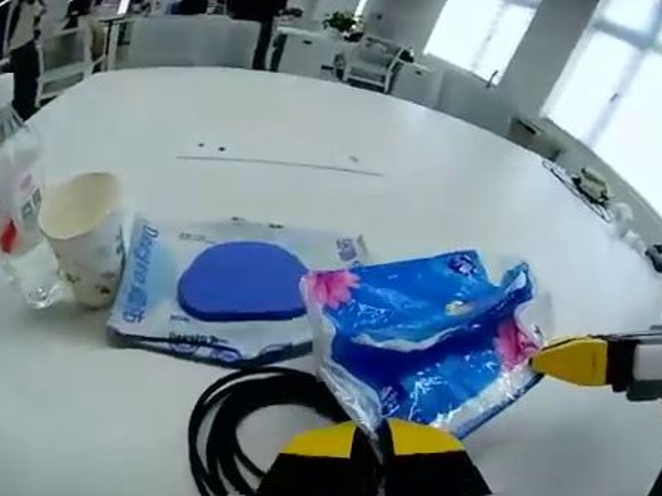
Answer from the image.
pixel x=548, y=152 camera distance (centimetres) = 186
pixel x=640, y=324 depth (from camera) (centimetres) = 40
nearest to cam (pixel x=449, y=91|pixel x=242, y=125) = pixel x=242, y=125
